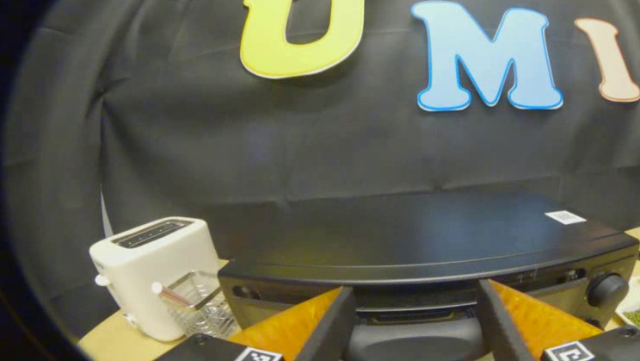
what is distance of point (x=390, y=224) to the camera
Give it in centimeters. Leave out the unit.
28
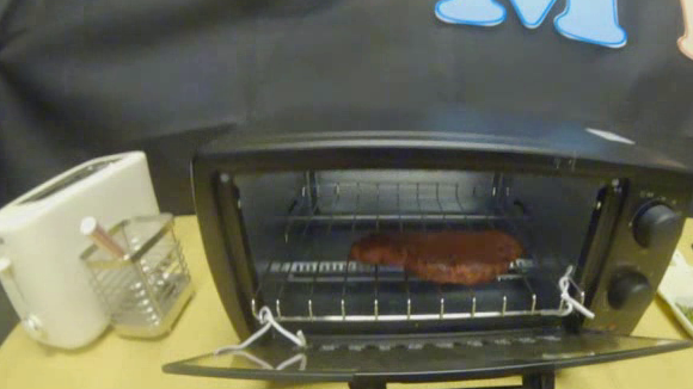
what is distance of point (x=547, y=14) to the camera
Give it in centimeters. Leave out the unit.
54
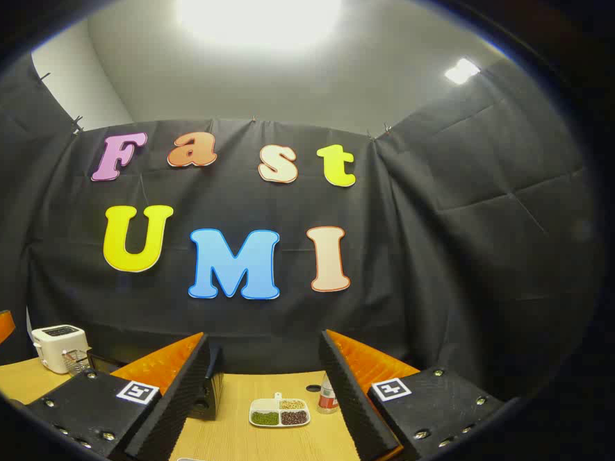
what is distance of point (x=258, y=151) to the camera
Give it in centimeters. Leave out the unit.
97
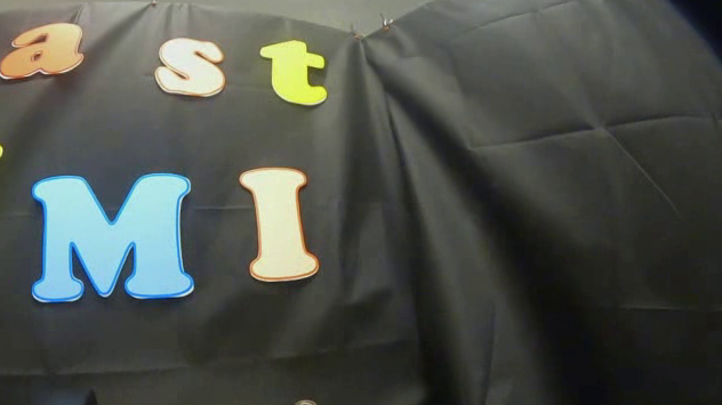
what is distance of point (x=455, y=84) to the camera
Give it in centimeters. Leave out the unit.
93
